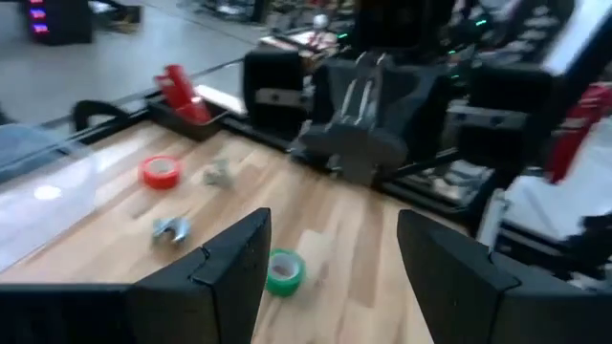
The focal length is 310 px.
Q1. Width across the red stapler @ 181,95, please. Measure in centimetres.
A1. 6.5

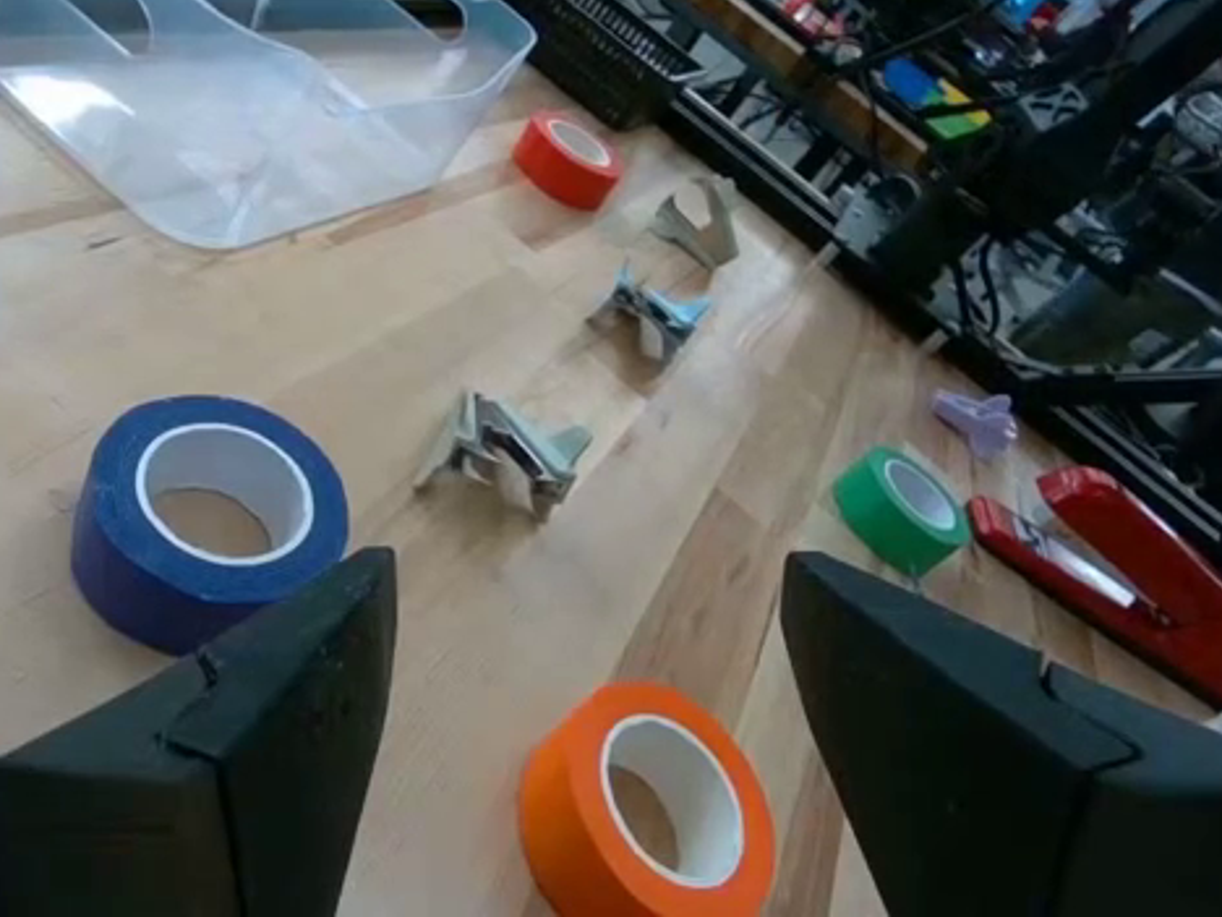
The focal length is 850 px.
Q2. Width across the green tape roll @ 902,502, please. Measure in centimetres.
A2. 6.1

